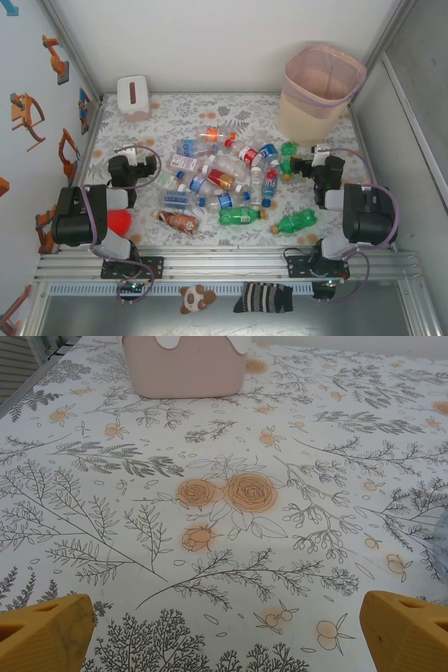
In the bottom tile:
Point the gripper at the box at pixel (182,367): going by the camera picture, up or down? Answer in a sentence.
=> I'd say up.
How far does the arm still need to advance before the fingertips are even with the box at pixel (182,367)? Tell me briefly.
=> 21.1 cm from the fingertips.
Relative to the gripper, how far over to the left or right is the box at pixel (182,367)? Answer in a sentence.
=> That's 4.0 cm to the left.
